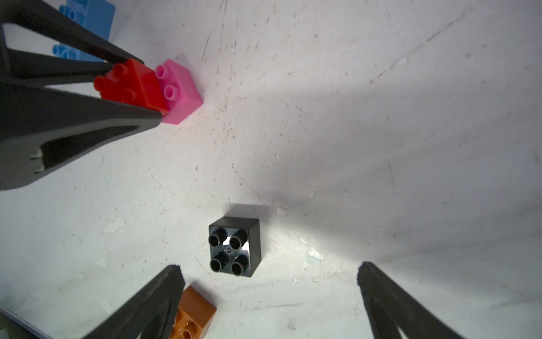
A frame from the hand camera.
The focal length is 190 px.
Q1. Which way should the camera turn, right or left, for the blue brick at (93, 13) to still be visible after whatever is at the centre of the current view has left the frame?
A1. left

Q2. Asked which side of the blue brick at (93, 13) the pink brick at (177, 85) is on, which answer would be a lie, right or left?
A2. left

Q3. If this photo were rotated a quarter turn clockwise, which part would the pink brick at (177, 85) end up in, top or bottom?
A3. top

